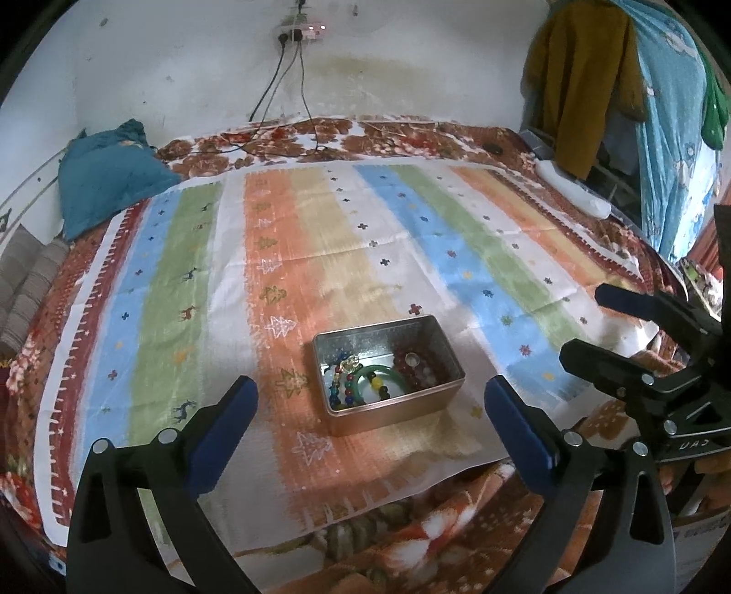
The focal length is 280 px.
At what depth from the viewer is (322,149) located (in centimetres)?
82.1

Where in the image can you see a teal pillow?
(105, 178)

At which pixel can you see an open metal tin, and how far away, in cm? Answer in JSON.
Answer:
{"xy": [398, 414], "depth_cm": 26.5}

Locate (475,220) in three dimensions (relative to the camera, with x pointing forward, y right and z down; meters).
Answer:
(0.624, 0.253, -0.197)

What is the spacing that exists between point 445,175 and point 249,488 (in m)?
0.901

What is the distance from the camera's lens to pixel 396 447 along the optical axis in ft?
0.877

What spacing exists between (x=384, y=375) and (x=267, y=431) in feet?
0.495

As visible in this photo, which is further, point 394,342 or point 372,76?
point 372,76

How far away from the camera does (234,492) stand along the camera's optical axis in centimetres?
20.3

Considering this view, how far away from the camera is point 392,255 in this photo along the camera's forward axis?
48.6 centimetres

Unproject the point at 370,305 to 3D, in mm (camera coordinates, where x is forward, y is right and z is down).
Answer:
(404, 0, 6)

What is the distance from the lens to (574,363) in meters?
0.103

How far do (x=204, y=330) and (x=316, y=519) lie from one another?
0.278 meters

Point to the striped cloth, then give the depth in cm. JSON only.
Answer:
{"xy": [347, 256], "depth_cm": 47.7}

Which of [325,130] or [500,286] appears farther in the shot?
[325,130]

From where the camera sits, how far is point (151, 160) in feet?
1.884

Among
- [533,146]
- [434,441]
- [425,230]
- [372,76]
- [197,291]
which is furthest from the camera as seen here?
[533,146]

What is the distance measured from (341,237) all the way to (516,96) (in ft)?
4.397

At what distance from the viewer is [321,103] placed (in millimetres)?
880

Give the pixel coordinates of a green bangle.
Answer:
(383, 370)

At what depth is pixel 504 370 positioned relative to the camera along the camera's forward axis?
34.0cm
